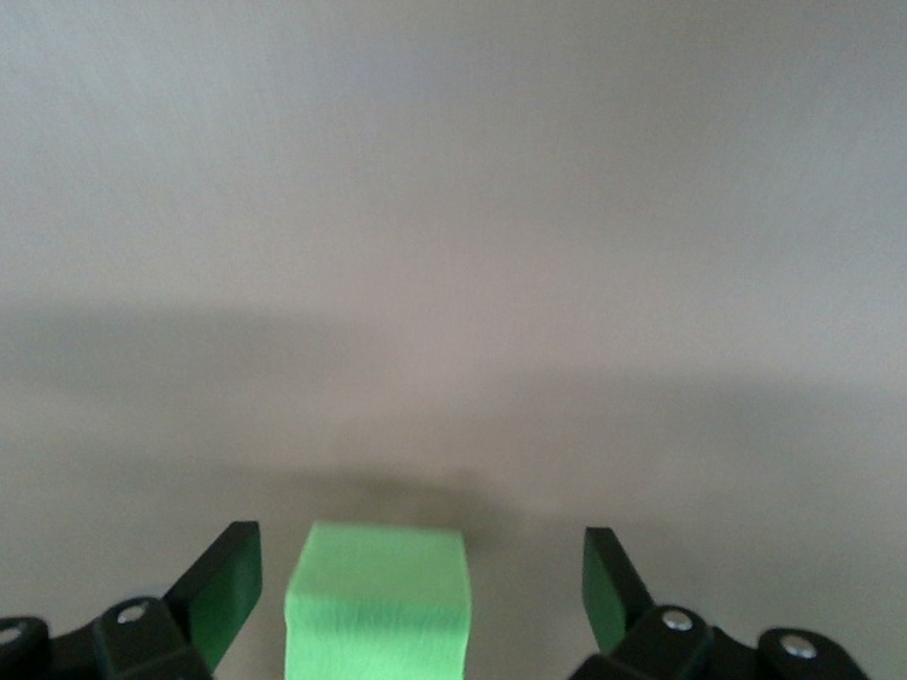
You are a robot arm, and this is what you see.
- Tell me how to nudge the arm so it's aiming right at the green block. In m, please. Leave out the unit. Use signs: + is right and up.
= [-0.012, -0.008]
